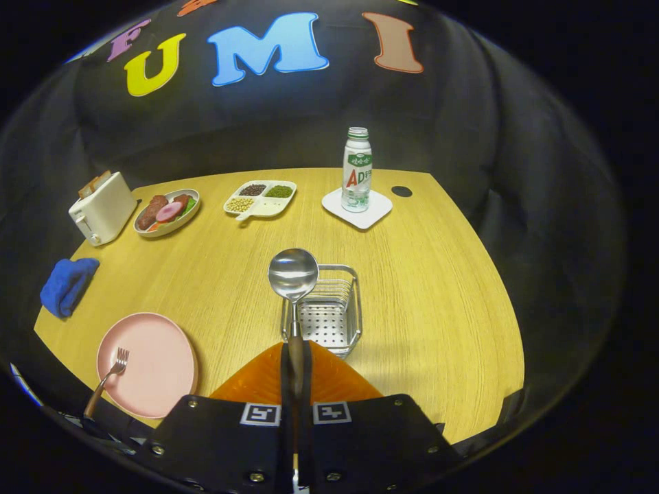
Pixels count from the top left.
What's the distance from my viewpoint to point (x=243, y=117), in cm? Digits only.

56.8

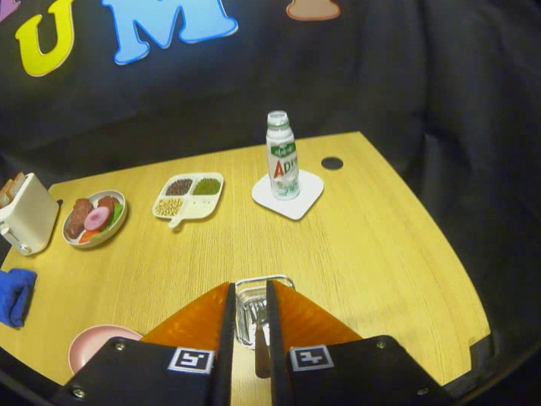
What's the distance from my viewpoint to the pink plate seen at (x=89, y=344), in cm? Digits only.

26.1

